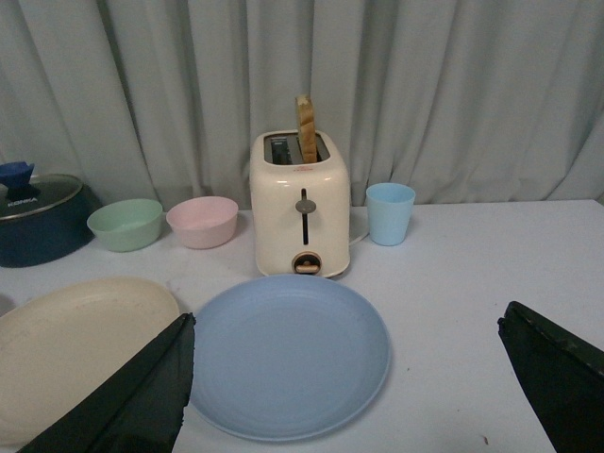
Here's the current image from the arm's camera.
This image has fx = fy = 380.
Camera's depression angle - 30°
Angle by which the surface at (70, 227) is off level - 88°
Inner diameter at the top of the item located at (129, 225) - 0.109 meters
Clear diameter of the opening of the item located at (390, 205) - 0.073 meters
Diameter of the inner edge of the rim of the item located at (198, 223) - 0.111 meters
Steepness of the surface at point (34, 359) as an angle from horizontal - 3°
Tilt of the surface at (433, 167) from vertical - 9°
